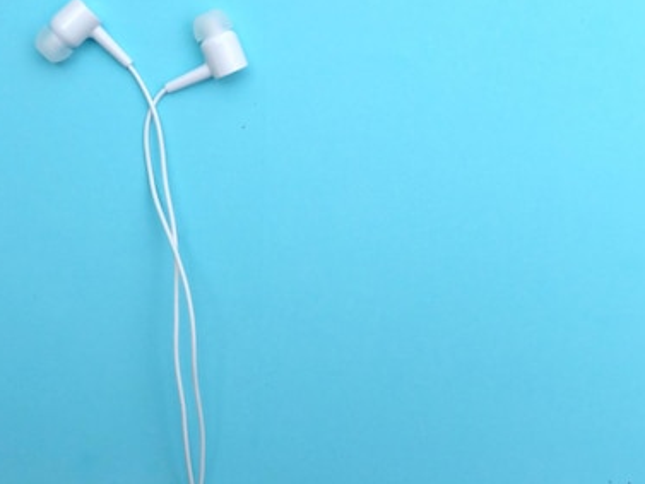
distance camera the pair of earbuds at (93, 29)
Answer: 334 mm.
Distance from the pair of earbuds at (93, 29) to the white earbud at (76, 35)?
Answer: 6 mm.
the depth at the white earbud at (76, 35)?
Answer: 331 mm.
